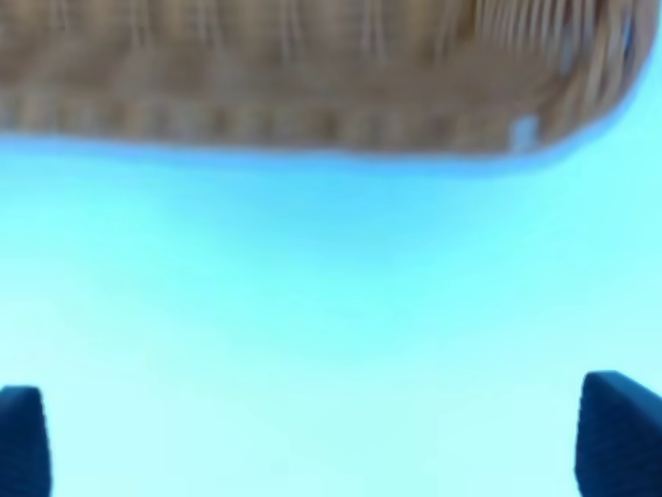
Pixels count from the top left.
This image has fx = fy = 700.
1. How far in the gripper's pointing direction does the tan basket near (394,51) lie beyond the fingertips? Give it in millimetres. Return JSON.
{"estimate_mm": 142}
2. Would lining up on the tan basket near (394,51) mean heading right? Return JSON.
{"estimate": true}
